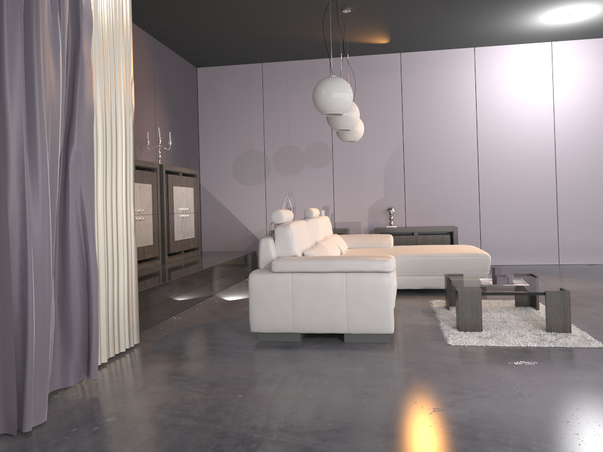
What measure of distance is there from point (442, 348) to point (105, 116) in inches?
95.9

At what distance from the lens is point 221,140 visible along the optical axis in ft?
25.8

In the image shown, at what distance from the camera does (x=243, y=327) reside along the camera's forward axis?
3.94 meters

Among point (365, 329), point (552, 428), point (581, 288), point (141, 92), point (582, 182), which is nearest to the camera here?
point (552, 428)

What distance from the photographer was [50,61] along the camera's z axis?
7.79 feet

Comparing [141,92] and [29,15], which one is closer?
[29,15]

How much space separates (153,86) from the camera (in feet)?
21.0

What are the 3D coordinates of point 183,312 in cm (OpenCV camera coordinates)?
(-100, 74, 457)

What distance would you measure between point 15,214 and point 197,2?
391cm

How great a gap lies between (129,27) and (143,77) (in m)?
2.85

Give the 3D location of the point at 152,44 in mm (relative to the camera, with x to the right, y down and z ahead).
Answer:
(-1814, -2216, 6396)

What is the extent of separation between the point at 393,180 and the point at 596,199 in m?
2.66

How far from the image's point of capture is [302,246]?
3911 millimetres

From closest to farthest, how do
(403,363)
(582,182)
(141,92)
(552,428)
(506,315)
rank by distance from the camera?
(552,428)
(403,363)
(506,315)
(141,92)
(582,182)

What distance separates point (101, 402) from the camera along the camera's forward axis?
8.18ft

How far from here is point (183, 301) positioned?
4669mm

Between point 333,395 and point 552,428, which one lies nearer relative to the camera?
point 552,428

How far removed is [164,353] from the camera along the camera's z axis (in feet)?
10.8

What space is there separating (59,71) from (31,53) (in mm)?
211

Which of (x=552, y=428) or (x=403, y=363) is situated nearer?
(x=552, y=428)

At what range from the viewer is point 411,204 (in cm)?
744

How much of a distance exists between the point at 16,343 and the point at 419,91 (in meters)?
6.35

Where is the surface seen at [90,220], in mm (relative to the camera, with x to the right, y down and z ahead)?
(-1052, -26, 2663)
